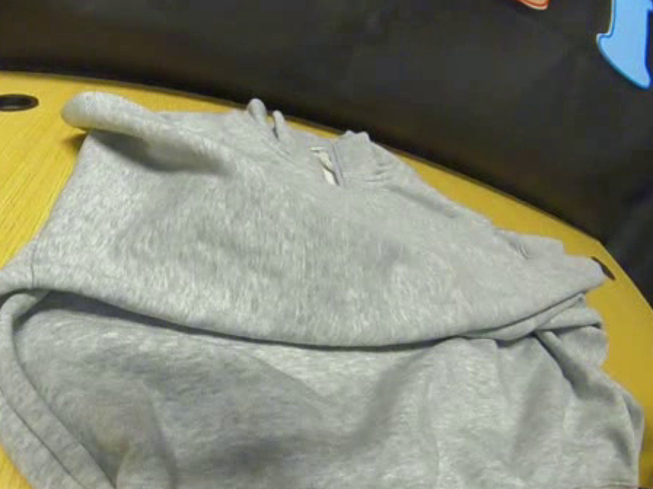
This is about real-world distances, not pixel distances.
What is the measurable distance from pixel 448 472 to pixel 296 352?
9.5cm

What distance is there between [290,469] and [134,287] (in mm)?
109

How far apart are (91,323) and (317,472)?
11.4 cm

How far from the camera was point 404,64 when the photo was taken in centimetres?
54.2

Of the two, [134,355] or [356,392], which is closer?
[134,355]

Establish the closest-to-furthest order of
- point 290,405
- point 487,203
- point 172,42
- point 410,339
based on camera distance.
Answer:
point 290,405
point 410,339
point 172,42
point 487,203

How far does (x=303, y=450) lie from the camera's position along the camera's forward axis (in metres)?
0.16

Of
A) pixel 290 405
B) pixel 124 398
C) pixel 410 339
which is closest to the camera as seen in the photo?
pixel 124 398

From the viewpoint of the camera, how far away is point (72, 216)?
211 mm

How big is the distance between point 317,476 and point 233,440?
3.5cm

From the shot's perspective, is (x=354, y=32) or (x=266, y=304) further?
(x=354, y=32)

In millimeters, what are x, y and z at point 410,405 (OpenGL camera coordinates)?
(42, -78, -199)

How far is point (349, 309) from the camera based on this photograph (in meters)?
0.23

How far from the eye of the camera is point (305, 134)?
0.49 meters

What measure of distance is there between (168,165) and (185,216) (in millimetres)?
55

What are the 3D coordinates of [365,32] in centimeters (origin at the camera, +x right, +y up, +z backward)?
(7.2, 28.7, -51.6)

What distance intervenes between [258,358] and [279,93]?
0.45 meters

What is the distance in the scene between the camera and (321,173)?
406mm

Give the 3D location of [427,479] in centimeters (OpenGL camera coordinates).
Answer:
(5.1, -10.4, -17.1)

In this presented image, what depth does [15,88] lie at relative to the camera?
407 millimetres

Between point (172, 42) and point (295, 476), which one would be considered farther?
point (172, 42)

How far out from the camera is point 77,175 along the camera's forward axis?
0.24 metres

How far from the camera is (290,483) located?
147 millimetres
